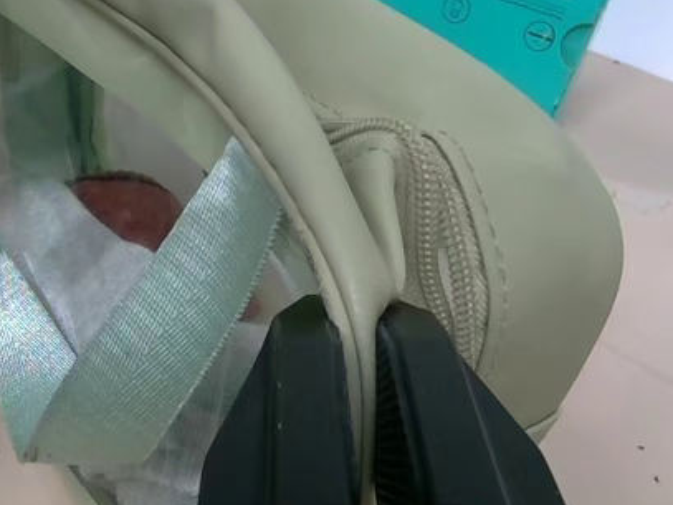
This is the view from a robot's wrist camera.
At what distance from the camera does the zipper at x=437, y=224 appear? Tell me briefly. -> From the lens, the zipper at x=437, y=224 is about 0.110 metres away.
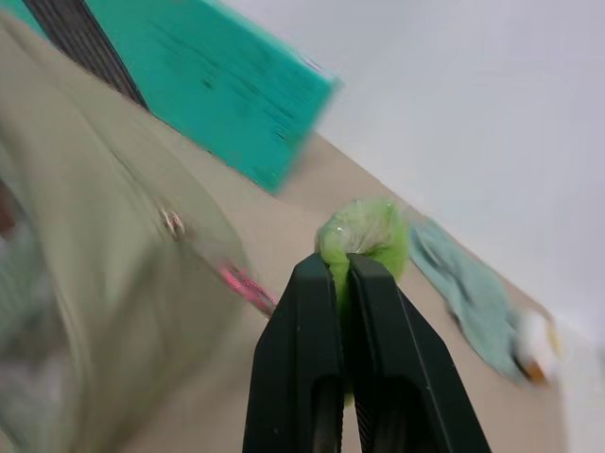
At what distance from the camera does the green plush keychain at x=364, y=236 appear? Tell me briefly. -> From the lens, the green plush keychain at x=364, y=236 is about 0.106 metres away.
